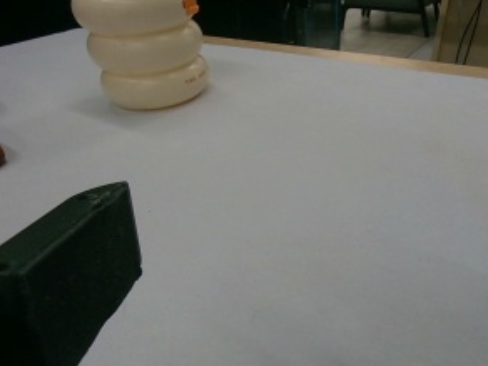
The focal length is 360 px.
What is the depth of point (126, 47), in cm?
30.0
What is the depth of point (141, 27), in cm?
29.4
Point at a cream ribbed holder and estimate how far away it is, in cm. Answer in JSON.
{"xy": [144, 42], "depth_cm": 30.1}
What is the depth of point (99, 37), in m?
0.304
